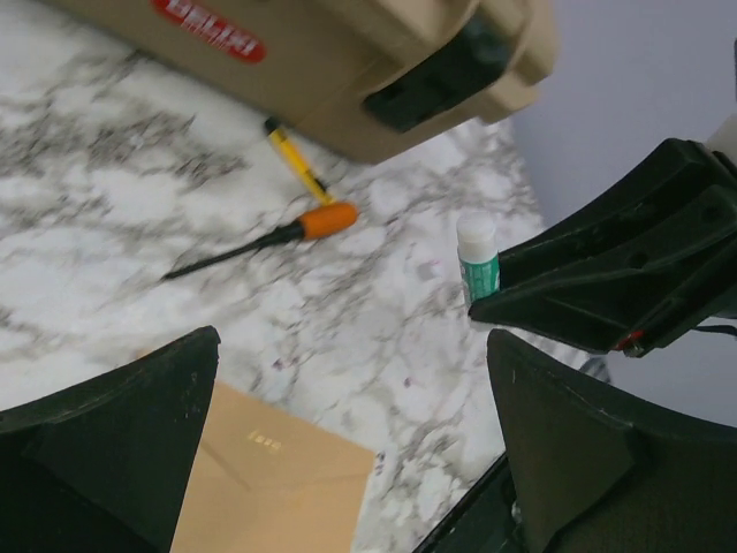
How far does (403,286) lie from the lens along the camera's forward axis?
0.493 m

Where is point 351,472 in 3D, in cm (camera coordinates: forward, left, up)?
(38.6, 1.8, -16.3)

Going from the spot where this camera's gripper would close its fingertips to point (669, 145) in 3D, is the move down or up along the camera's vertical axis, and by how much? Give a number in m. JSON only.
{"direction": "up", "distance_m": 0.083}

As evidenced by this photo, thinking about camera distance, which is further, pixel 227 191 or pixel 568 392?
pixel 227 191

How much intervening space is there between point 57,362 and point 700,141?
31.33 inches

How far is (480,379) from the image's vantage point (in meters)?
0.552

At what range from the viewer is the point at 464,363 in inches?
21.15

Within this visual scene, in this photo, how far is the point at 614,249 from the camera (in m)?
0.213

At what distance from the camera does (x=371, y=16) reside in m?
0.270

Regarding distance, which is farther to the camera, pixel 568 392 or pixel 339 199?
pixel 339 199

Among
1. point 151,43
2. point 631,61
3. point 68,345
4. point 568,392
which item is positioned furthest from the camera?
point 631,61

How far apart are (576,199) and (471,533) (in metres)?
0.562

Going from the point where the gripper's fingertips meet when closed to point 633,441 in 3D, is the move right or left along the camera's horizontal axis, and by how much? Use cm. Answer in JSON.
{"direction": "right", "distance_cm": 4.6}

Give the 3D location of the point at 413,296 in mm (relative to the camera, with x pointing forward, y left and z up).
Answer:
(500, -46, -16)

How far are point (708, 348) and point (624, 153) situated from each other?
33.2 centimetres

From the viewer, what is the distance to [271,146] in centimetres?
40.9

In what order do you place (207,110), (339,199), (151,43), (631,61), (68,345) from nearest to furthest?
1. (68,345)
2. (151,43)
3. (207,110)
4. (339,199)
5. (631,61)

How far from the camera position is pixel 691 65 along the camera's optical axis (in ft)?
2.064

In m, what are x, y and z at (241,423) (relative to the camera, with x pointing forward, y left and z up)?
(0.329, 0.096, -0.103)

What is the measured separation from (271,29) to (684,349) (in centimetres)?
76.2

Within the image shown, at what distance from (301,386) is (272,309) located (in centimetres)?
6.8

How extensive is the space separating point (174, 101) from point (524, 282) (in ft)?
0.984

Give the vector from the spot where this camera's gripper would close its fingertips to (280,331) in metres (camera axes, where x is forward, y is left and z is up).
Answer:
(0.223, 0.069, -0.022)

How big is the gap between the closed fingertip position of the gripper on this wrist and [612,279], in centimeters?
13.7

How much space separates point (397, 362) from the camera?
0.459 metres

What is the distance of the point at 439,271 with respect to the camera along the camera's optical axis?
1.786 feet

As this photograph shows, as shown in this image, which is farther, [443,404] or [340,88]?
[443,404]
